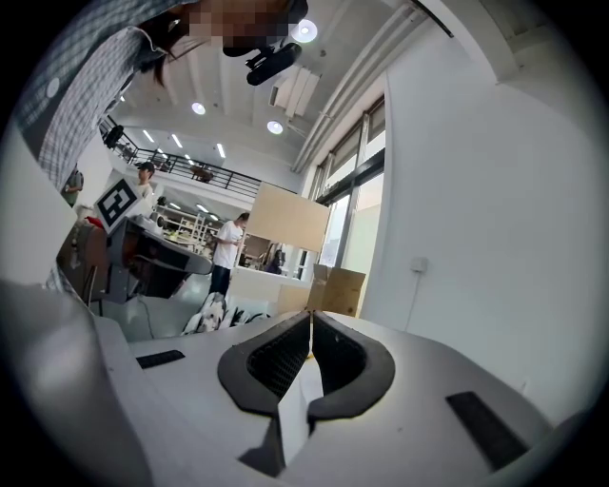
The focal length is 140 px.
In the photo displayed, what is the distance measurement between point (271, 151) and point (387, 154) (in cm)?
510.9

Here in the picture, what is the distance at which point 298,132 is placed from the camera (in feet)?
13.39

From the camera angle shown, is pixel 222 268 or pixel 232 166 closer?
pixel 222 268

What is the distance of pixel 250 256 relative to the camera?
4.91 metres

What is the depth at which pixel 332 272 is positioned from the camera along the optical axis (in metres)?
1.02

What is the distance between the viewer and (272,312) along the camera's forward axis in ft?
5.48

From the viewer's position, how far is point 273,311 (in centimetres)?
167.3

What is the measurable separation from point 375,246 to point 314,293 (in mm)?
608

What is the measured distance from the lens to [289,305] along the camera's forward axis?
5.647ft

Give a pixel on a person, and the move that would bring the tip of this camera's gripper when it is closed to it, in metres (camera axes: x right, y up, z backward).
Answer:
(229, 243), offset (-1.129, 0.050, -1.725)

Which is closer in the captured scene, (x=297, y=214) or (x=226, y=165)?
(x=297, y=214)

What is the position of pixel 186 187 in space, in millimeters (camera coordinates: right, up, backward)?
(-4571, 2003, -4040)

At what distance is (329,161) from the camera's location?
387.5 centimetres

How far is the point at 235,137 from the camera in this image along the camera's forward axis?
170.93 inches

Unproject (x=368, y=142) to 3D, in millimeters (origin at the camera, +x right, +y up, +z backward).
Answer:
(1065, 1884, -2256)

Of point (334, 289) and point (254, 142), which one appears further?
point (254, 142)

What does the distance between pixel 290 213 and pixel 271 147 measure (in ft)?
15.42

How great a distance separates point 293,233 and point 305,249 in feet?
0.88
